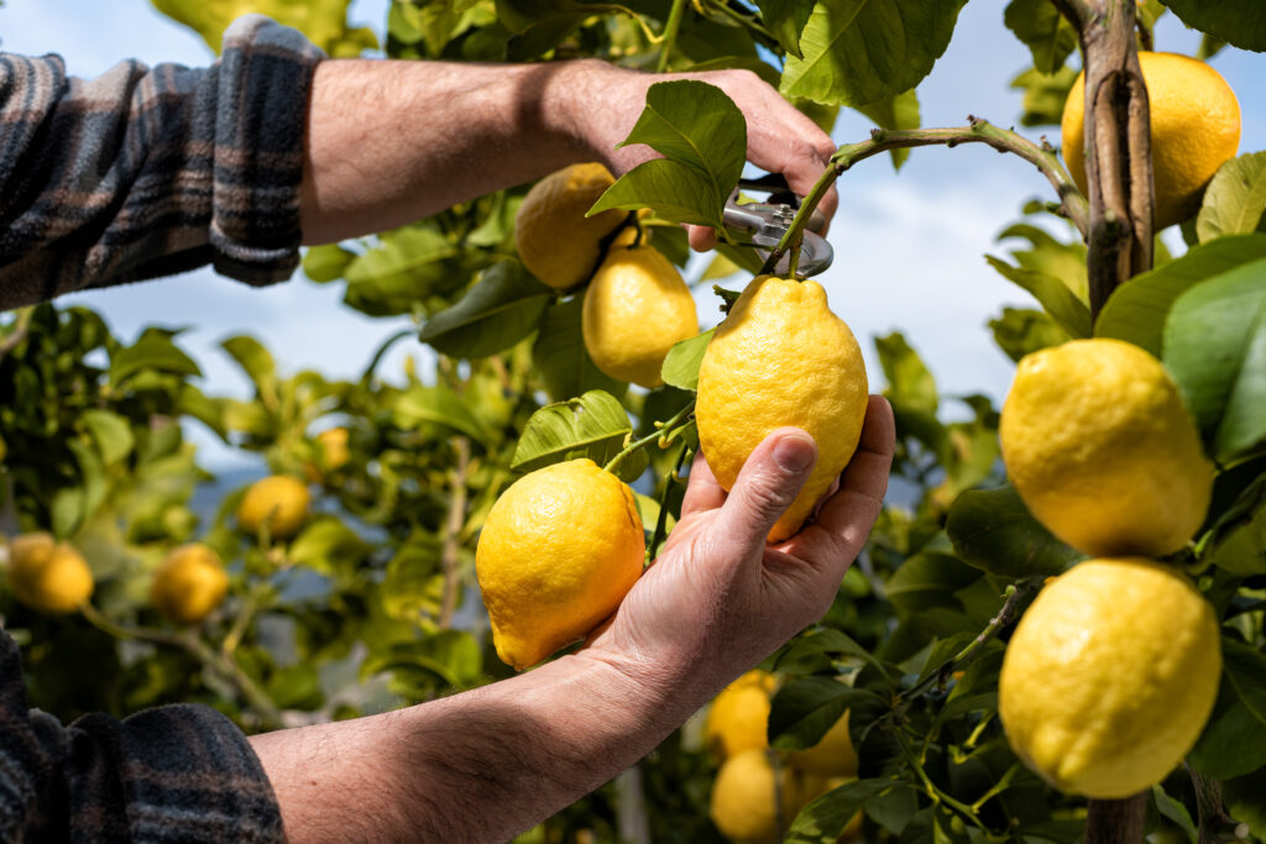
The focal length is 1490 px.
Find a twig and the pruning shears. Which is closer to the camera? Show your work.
Twig: pixel (932, 140), depth ≈ 57.8 cm
Pruning shears: pixel (777, 223), depth ≈ 67.1 cm
Comparison: 57.8 < 67.1
Closer to the camera: twig
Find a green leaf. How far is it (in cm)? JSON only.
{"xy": [685, 153], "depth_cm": 58.7}
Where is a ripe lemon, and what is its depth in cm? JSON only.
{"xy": [781, 384], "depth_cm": 55.9}
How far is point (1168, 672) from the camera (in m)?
0.419
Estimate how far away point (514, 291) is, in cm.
87.4
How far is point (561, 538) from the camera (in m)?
0.625
